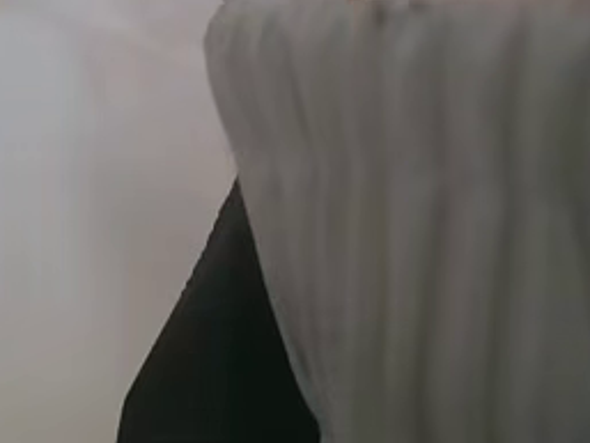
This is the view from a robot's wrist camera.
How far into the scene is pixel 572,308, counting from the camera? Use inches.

2.6 in.

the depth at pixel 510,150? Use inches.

2.5 in.

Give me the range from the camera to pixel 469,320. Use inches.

2.6 in.

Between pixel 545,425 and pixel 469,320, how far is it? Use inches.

0.3 in.

